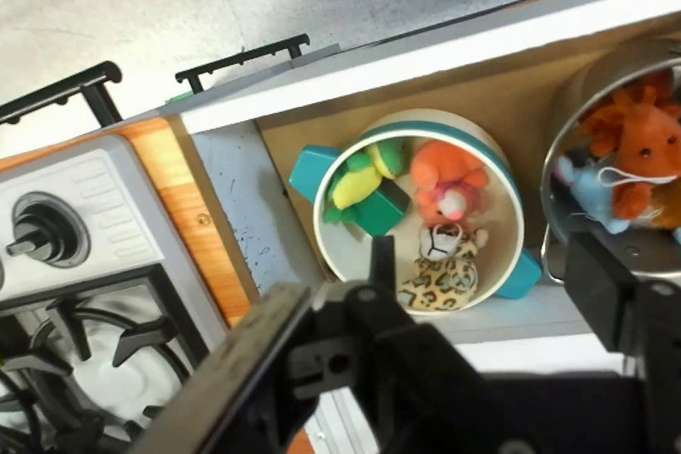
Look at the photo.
(1) distance camera the leopard-print plush at column 441, row 289
Round it.
Solution: The range from the camera to the leopard-print plush at column 441, row 289 is 12 inches.
(2) How wide should I open the fingers to get around the angular green block at column 381, row 211? Round it.
Solution: The width across the angular green block at column 381, row 211 works out to 1 inch.
